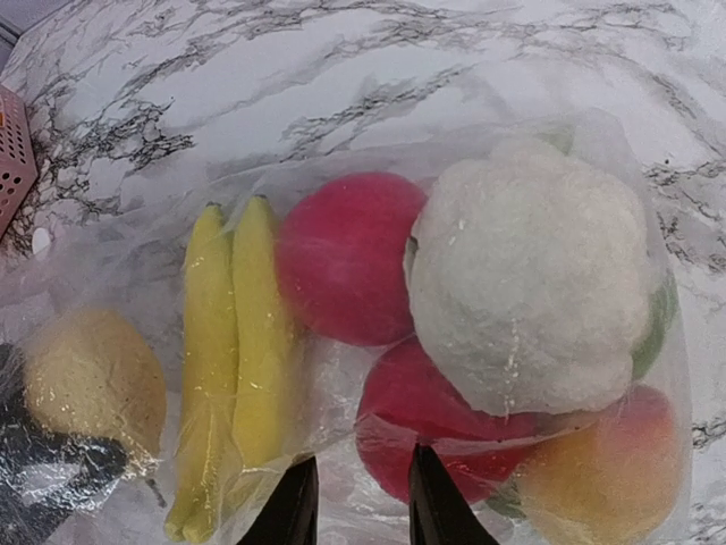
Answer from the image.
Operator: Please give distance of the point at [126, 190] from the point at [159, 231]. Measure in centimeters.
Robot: 5.9
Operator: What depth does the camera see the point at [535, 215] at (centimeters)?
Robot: 10.8
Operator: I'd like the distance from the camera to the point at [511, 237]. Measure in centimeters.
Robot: 11.0
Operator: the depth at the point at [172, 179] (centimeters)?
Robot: 26.0
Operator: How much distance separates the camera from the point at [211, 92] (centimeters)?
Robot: 26.9
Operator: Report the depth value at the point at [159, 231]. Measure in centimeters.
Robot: 25.5
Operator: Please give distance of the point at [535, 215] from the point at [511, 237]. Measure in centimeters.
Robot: 1.1
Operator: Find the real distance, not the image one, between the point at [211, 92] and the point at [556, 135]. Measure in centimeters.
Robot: 24.7
